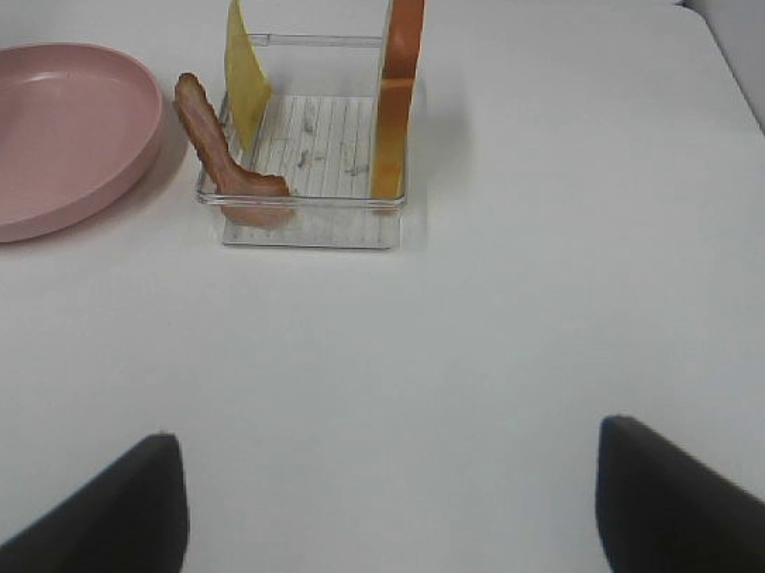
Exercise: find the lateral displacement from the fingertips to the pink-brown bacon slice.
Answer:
8.8 cm left.
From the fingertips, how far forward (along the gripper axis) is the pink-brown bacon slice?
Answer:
34.7 cm.
